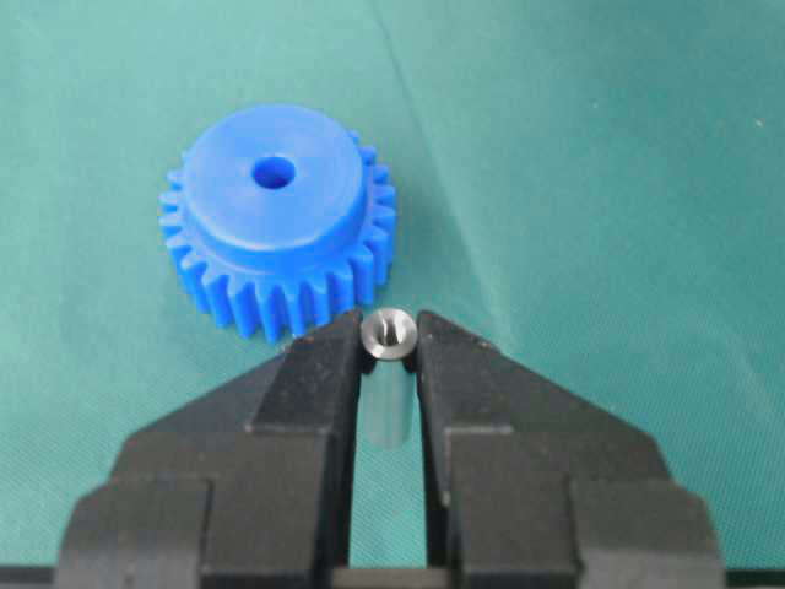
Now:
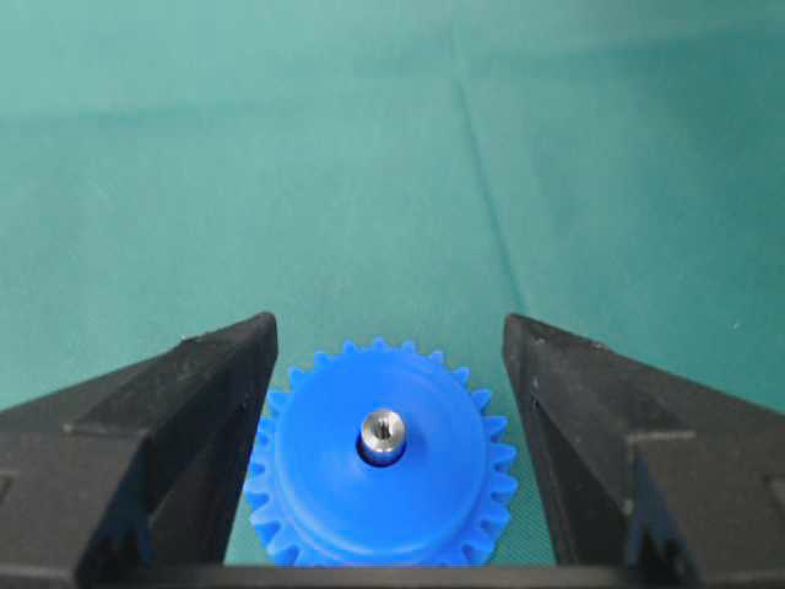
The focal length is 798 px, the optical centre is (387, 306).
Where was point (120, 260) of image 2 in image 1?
[54, 82]
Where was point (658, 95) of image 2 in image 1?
out of view
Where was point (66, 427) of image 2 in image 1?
on the gripper
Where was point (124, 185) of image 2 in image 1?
[55, 24]
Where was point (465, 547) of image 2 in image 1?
[352, 258]
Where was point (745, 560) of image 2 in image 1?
on the gripper
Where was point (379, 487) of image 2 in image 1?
[274, 202]
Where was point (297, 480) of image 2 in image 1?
[203, 200]
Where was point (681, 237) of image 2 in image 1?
[552, 45]
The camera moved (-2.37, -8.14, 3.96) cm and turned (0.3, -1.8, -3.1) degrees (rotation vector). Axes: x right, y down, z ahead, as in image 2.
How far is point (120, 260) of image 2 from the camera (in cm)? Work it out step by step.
Same point in image 1: (54, 82)
Lens distortion: small
Corrected for the turn = (54, 82) rotated by (-0.3, 1.8, 3.1) degrees = (96, 72)
Parallax in y = 72 - 260 = -188 px
Pixels from centre = 72 - 306 = -234 px
Depth = (focal length * move down - pixels from centre * move ahead) / parallax = (798 * (-8.14) - (-234) * 3.96) / (-188) = (-6495.72 - (-926.64)) / (-188) = -5569.08 / (-188) = 29.6 cm
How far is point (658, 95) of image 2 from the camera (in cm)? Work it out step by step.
Same point in image 1: out of view, so can't triangulate
Estimated depth: about 34.0 cm
